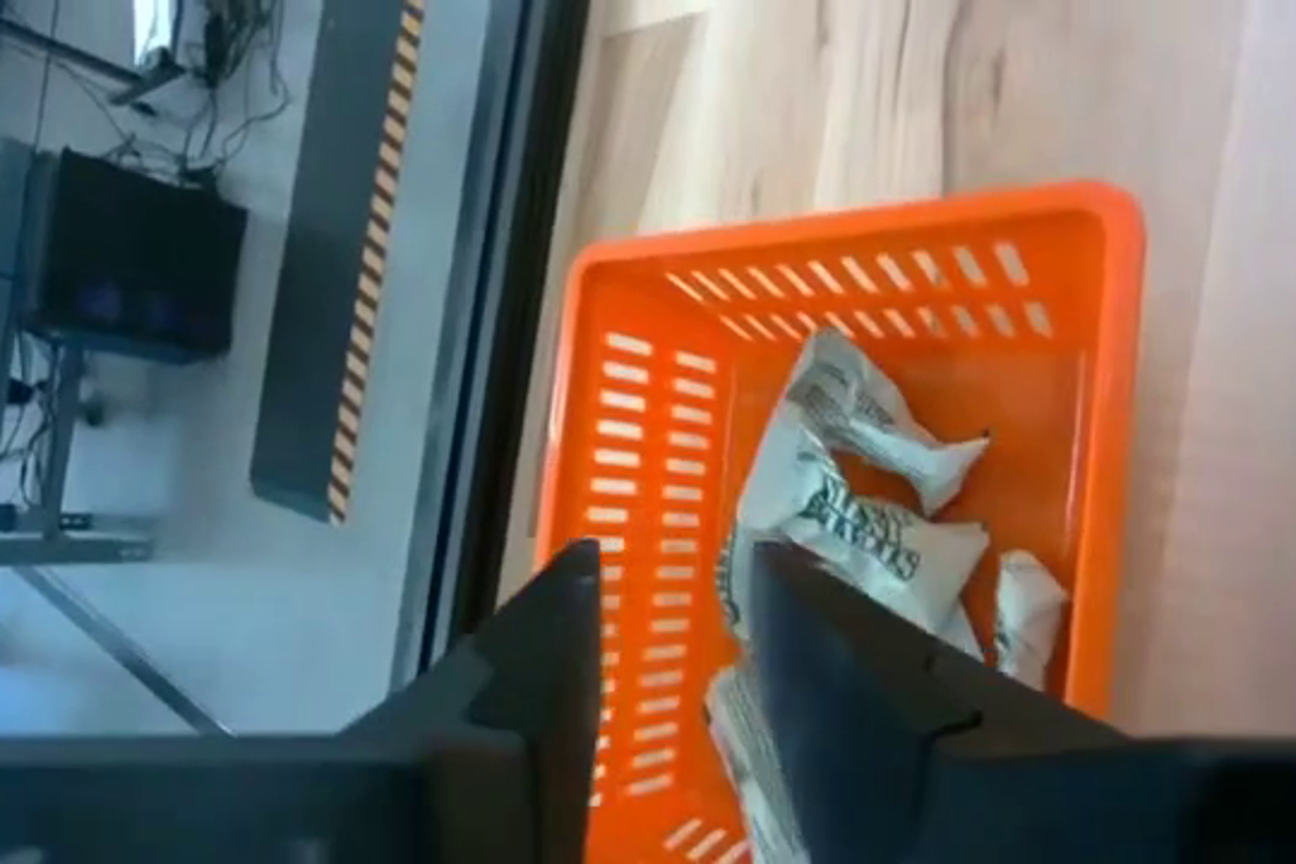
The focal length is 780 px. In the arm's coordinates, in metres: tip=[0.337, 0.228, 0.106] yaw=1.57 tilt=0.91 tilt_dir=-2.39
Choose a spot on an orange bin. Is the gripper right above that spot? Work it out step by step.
Orange bin: at (1002, 385)
Going straight down, the gripper lands at: (921, 602)
Error right in the image ≈ 0.024 m
Error up in the image ≈ 0.045 m
Image right, in the arm's axes = (cos(yaw), sin(yaw)) = (cos(1.57), sin(1.57)) = (0.001, 1.000)
Image up, in the arm's axes = (-sin(yaw), cos(yaw)) = (-1.000, 0.001)
Move = error right * image right + error up * image up = 0.024 * (0.001, 1.000) + 0.045 * (-1.000, 0.001) = (-0.045, 0.024) m
Goal = tip + move = (0.337, 0.228) + (-0.045, 0.024) = (0.292, 0.252) m
Distance to move = sqrt((-0.045)^2 + 0.024^2) = 0.051 m
Lined up (within 0.02 m)? 0.051 >= 0.02, so no
